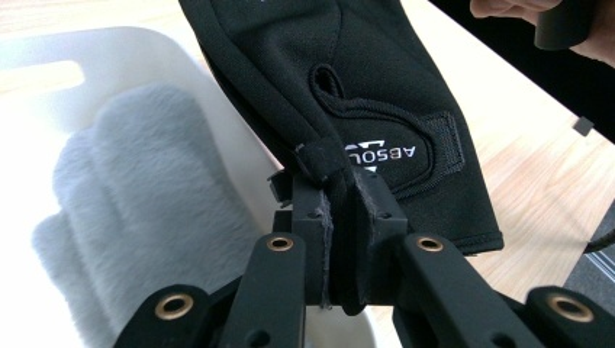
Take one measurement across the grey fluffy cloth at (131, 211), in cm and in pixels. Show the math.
Actual size ~ 13.7 cm
Edge pixels: (41, 259), (221, 164)
Size in pixels = sqrt((221 - 41)**2 + (259 - 164)**2) = 204 px
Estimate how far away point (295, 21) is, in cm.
11.0
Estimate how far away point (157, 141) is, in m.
0.209
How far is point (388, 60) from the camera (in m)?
0.119
